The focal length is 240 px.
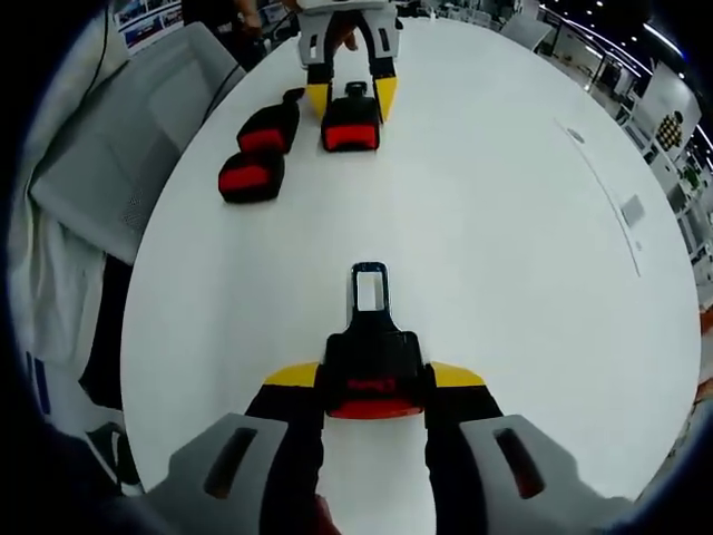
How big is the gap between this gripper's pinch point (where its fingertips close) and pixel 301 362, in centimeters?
4.2

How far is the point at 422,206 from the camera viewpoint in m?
0.18

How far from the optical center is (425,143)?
21.1 cm

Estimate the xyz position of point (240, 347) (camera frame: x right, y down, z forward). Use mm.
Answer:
(-81, 53, 133)

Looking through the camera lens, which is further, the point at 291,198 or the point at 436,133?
the point at 436,133

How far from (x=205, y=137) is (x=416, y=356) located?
35.0 centimetres

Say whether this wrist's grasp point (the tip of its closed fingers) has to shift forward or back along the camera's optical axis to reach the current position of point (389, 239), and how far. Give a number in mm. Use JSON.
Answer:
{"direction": "forward", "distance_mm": 39}

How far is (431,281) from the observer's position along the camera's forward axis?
15.2 cm

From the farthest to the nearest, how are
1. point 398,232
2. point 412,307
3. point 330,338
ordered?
point 398,232, point 412,307, point 330,338

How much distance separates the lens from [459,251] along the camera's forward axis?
16.1 centimetres

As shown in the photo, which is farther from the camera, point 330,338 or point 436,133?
point 436,133

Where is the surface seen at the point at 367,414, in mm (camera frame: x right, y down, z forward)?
(2, 71, 99)

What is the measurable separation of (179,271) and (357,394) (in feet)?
0.56

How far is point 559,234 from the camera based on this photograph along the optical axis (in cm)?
17.0

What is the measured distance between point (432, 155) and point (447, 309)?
5.78 inches

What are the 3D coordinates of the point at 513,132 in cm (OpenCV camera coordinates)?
(20.3, -18.3, 23.6)

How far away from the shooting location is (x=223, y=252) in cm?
16.1

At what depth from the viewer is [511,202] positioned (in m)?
0.18

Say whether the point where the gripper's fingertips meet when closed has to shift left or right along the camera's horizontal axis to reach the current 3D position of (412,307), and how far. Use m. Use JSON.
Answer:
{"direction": "right", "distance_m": 0.027}

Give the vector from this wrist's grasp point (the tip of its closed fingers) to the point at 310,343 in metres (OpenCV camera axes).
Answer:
(-0.037, -0.015, 0.010)

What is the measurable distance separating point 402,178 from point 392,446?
0.20m

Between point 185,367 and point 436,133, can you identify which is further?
point 436,133

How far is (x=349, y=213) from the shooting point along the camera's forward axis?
6.83 inches

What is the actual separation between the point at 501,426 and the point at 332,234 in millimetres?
150

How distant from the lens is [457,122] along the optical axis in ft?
0.77

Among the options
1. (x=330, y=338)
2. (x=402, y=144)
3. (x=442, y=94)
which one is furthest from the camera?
(x=442, y=94)

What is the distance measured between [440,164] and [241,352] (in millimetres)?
223
